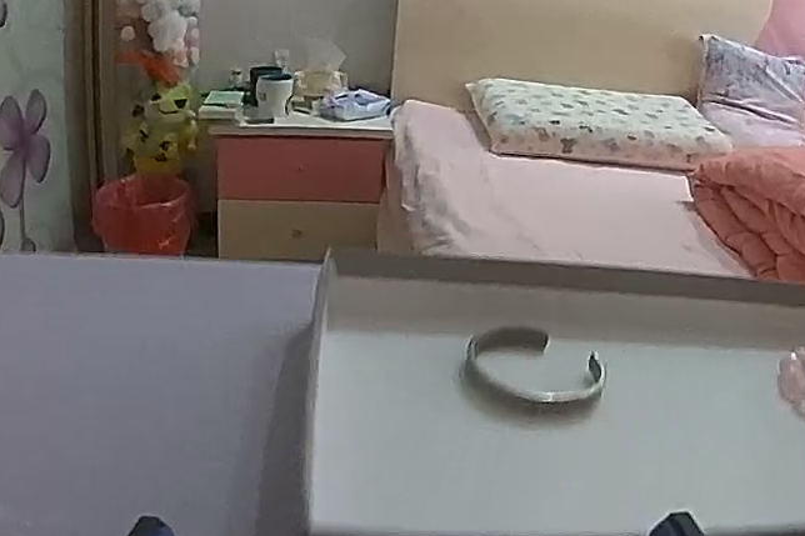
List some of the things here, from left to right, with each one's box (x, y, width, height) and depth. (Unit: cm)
- red trash bin: [92, 174, 102, 82], 182.8 cm
- pink nightstand: [208, 112, 183, 150], 196.6 cm
- silver ring: [462, 326, 143, 83], 38.6 cm

